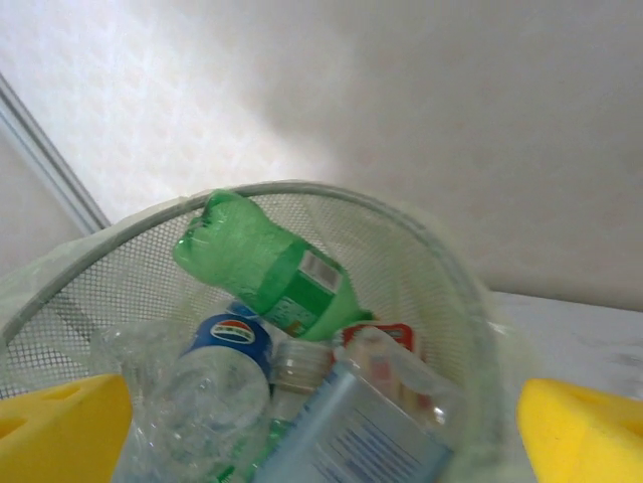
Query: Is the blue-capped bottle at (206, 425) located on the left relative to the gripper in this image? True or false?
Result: True
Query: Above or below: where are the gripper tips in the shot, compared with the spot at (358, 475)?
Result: Above
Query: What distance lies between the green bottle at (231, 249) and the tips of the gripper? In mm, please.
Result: About 162mm
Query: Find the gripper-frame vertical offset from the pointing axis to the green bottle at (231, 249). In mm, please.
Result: Down by 32mm
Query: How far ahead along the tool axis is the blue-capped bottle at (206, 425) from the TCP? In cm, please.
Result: About 7.1cm
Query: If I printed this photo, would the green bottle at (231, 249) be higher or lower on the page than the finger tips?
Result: Higher
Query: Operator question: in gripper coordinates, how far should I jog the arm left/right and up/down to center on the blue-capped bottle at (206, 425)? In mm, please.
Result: Left by 59mm, then down by 93mm
